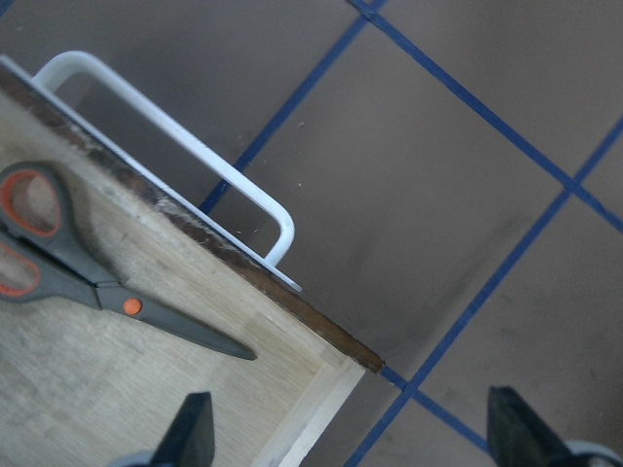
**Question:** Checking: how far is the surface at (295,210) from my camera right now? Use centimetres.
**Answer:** 39.7 centimetres.

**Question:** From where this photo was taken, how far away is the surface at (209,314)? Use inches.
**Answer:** 11.2 inches.

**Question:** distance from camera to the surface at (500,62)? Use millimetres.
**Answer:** 401 millimetres.

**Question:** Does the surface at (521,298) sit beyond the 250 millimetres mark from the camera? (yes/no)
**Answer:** Yes.

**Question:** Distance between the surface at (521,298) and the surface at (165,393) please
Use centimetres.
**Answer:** 31.2 centimetres.

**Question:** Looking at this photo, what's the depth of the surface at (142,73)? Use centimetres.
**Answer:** 38.5 centimetres.

